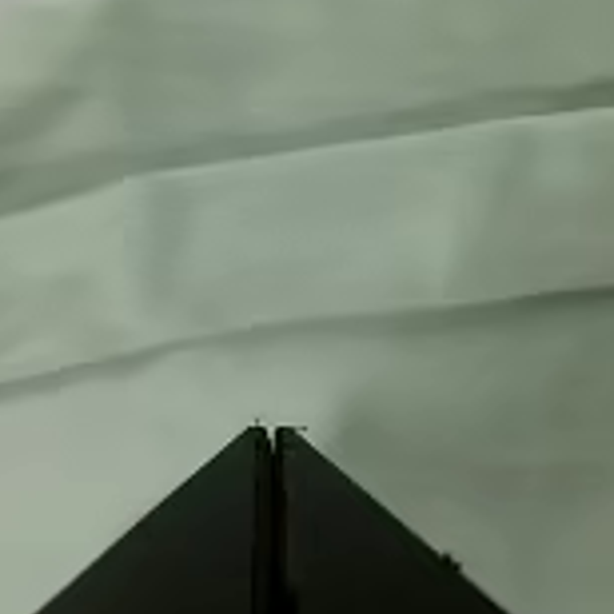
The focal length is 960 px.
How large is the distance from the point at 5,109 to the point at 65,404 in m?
0.07

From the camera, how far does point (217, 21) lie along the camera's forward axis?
0.23 m

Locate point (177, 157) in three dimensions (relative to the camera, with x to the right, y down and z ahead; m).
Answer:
(-0.032, -0.037, 0.237)

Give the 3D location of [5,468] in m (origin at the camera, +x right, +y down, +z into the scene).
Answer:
(-0.073, 0.039, 0.230)

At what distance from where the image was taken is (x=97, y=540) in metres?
0.24

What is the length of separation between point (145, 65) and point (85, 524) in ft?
0.38

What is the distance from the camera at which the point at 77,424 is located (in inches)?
9.26

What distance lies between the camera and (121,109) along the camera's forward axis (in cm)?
22.7

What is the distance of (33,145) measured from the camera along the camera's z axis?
0.22 metres

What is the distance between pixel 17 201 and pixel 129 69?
41 millimetres

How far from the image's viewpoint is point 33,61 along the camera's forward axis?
21.4cm

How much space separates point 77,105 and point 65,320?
51 mm

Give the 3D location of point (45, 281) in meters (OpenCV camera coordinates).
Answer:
(-0.061, -0.006, 0.224)

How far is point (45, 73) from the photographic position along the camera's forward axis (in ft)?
0.71

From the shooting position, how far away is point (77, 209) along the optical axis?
22.6cm

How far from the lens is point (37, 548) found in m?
0.23

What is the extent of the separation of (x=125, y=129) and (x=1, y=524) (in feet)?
0.33
